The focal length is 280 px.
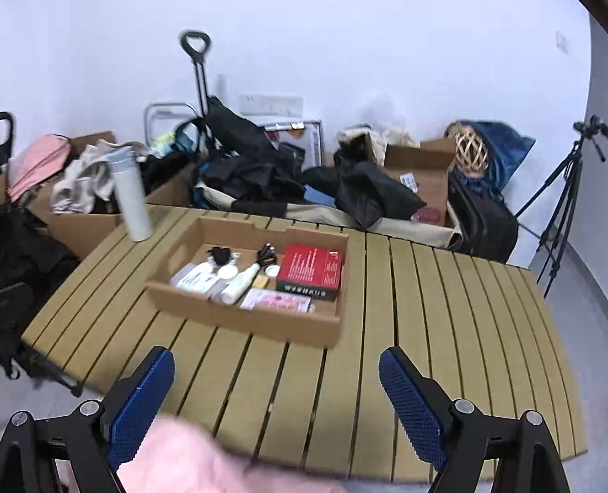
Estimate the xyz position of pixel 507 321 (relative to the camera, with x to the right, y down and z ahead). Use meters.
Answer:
(0.437, 0.144, 0.468)

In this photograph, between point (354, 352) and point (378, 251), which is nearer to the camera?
point (354, 352)

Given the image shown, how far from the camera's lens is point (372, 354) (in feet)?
1.333

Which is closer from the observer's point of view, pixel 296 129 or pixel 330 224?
pixel 330 224

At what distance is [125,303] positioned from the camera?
44.1 centimetres

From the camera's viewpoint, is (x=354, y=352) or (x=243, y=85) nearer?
(x=354, y=352)

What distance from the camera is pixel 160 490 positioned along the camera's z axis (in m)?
0.140

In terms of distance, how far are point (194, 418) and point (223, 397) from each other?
52 millimetres

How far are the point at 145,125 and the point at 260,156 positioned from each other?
2.180 ft

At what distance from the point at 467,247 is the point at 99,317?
0.853 m

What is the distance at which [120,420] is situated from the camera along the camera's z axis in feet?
0.188

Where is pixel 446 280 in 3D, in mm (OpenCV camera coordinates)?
(313, 67, 558)

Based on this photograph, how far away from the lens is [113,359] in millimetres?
346

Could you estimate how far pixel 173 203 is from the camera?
88.0 cm

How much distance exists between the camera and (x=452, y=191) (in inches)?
32.00

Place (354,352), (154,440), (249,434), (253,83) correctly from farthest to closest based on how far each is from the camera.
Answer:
(253,83) → (354,352) → (249,434) → (154,440)

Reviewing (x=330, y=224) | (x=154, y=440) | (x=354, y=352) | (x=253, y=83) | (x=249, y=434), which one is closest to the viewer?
(x=154, y=440)

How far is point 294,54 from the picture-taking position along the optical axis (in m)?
0.893

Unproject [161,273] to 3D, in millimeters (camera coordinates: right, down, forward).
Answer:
(-247, 44, 445)

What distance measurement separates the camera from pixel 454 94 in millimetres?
855

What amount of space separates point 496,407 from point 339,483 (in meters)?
0.281

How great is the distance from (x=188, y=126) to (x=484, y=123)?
3.834 feet

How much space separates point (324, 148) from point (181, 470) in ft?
3.531
